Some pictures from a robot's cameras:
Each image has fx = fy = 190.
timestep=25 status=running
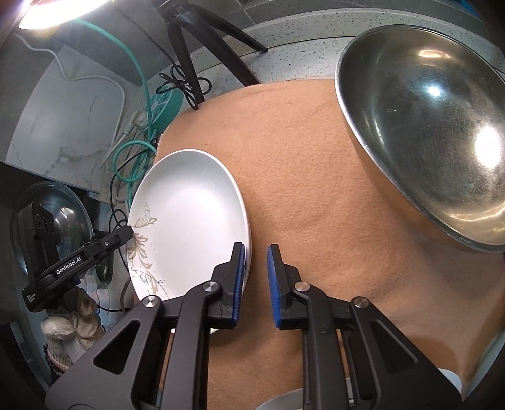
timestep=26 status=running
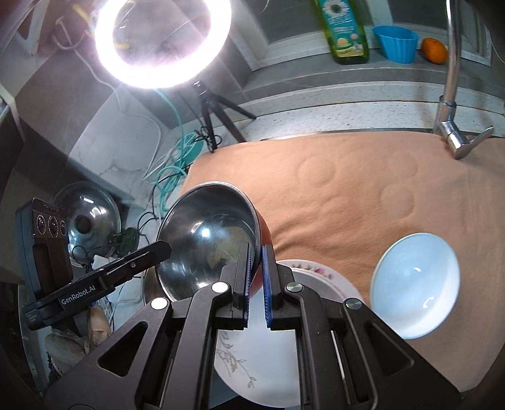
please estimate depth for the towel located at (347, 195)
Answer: Approx. 25.0 cm.
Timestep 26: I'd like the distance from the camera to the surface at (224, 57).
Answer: Approx. 36.7 cm.
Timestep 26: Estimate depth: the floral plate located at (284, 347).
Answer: Approx. 18.4 cm.
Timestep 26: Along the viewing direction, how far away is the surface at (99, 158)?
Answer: Approx. 42.8 cm.
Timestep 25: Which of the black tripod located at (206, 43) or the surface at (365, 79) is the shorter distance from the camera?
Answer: The surface at (365, 79).
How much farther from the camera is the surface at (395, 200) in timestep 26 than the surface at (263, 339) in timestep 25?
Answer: 8.3 cm.
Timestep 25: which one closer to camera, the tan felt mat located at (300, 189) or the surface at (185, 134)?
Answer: The tan felt mat located at (300, 189).
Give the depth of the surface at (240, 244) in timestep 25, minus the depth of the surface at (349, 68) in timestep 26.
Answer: -18.1 cm.
